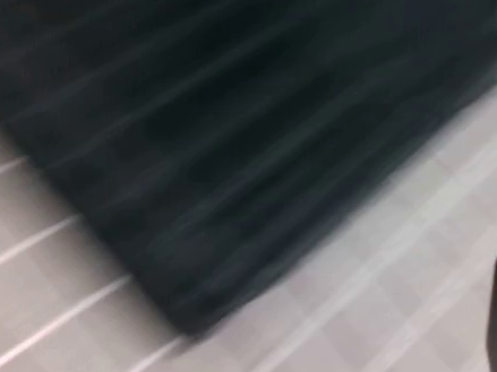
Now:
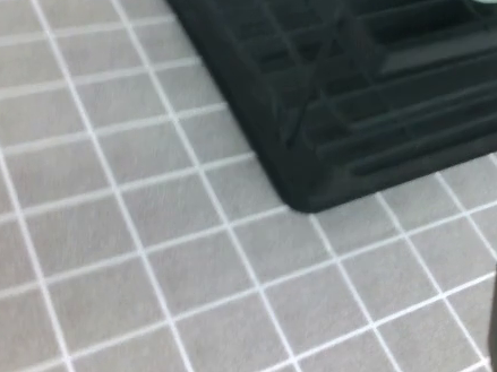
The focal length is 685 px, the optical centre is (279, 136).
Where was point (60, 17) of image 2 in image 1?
out of view
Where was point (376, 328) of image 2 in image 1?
out of view
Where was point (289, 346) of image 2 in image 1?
out of view
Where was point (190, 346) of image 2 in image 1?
out of view
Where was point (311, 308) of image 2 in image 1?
out of view
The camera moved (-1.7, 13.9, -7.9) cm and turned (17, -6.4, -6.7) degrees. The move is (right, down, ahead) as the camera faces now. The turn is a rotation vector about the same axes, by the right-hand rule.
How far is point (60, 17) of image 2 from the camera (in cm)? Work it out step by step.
Same point in image 1: out of view, so can't triangulate
Depth by eye ~ 44.9 cm
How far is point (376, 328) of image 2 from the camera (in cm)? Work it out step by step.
Same point in image 1: out of view, so can't triangulate
Depth by eye ~ 38.6 cm
